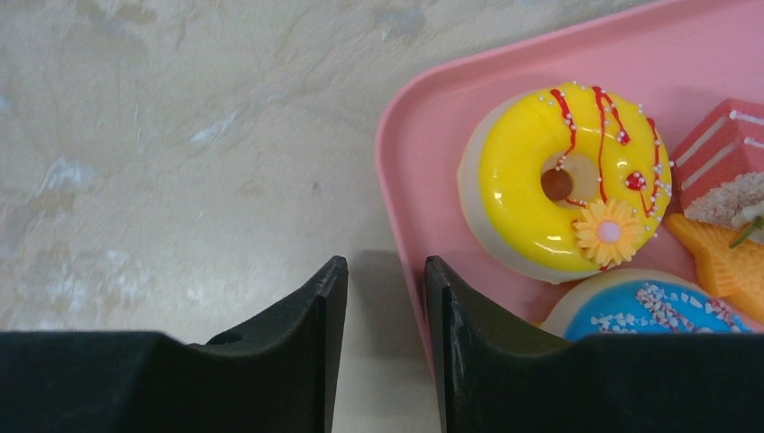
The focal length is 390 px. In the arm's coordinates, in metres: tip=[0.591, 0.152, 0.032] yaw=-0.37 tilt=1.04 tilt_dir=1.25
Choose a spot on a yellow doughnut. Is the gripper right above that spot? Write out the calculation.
Yellow doughnut: at (563, 180)
Going straight down, the gripper lands at: (387, 263)
Error right in the image ≈ 0.064 m
Error up in the image ≈ 0.027 m
Image right, in the arm's axes = (cos(yaw), sin(yaw)) = (cos(-0.37), sin(-0.37)) = (0.932, -0.362)
Image up, in the arm's axes = (-sin(yaw), cos(yaw)) = (0.362, 0.932)
Move = error right * image right + error up * image up = 0.064 * (0.932, -0.362) + 0.027 * (0.362, 0.932) = (0.069, 0.002) m
Target = tip + move = (0.591, 0.152) + (0.069, 0.002) = (0.660, 0.154) m
Distance to move = sqrt(0.069^2 + 0.002^2) = 0.069 m
Lined up (within 0.02 m)? 0.069 >= 0.02, so no
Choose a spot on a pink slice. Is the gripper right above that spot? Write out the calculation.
Pink slice: at (721, 149)
Going straight down, the gripper lands at: (387, 263)
Error right in the image ≈ 0.110 m
Error up in the image ≈ 0.033 m
Image right, in the arm's axes = (cos(yaw), sin(yaw)) = (cos(-0.37), sin(-0.37)) = (0.932, -0.362)
Image up, in the arm's axes = (-sin(yaw), cos(yaw)) = (0.362, 0.932)
Move = error right * image right + error up * image up = 0.110 * (0.932, -0.362) + 0.033 * (0.362, 0.932) = (0.114, -0.009) m
Target = tip + move = (0.591, 0.152) + (0.114, -0.009) = (0.705, 0.143) m
Distance to move = sqrt(0.114^2 + (-0.009)^2) = 0.114 m
Lined up (within 0.02 m)? 0.114 >= 0.02, so no
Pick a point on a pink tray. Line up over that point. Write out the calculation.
Pink tray: at (432, 108)
Going straight down, the gripper lands at: (387, 263)
Error right in the image ≈ 0.020 m
Error up in the image ≈ 0.062 m
Image right, in the arm's axes = (cos(yaw), sin(yaw)) = (cos(-0.37), sin(-0.37)) = (0.932, -0.362)
Image up, in the arm's axes = (-sin(yaw), cos(yaw)) = (0.362, 0.932)
Move = error right * image right + error up * image up = 0.020 * (0.932, -0.362) + 0.062 * (0.362, 0.932) = (0.041, 0.051) m
Target = tip + move = (0.591, 0.152) + (0.041, 0.051) = (0.632, 0.203) m
Distance to move = sqrt(0.041^2 + 0.051^2) = 0.065 m
Lined up already (within 0.02 m)? 0.065 >= 0.02, so no
